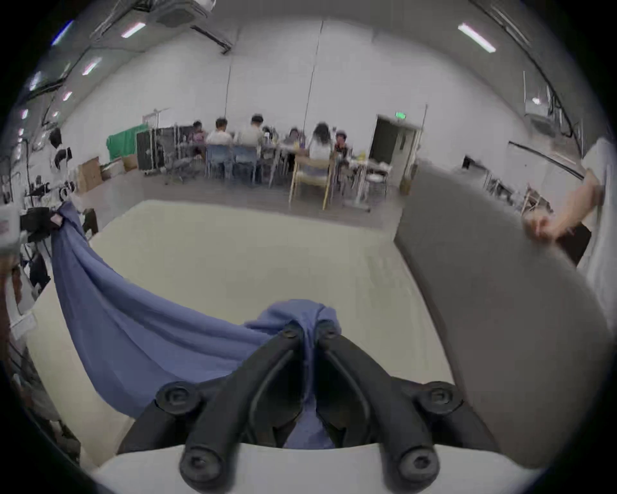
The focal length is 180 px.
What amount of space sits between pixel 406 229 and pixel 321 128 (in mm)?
2097

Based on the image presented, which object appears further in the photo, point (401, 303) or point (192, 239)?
point (192, 239)

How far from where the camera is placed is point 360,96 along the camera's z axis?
4.056 meters

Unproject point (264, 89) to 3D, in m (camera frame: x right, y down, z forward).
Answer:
(-1.326, -4.759, 4.082)

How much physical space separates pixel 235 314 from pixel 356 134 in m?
5.756

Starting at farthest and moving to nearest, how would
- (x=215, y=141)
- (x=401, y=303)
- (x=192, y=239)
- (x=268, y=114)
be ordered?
(x=268, y=114), (x=215, y=141), (x=192, y=239), (x=401, y=303)

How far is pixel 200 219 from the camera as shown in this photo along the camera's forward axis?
104.9cm

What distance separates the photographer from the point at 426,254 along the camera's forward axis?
0.761 meters

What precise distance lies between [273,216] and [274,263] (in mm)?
526

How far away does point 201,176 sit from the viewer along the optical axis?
394.5 centimetres

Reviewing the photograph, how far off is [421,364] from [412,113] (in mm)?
6508

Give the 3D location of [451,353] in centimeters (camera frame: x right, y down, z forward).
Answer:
(51.1, 37.9, 44.7)

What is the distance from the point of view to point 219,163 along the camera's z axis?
9.439 feet

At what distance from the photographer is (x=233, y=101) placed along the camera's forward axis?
13.953ft

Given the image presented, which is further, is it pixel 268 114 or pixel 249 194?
pixel 268 114

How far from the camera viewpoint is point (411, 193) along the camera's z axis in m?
0.974

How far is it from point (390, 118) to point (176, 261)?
6.199m

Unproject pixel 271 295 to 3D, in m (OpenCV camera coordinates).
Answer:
(-0.135, 0.174, 0.647)

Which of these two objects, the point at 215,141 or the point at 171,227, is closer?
the point at 171,227

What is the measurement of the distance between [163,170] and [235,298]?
5.528m

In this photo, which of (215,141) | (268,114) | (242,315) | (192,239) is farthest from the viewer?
(268,114)

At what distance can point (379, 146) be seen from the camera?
5.142 m

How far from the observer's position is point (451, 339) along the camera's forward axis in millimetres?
475
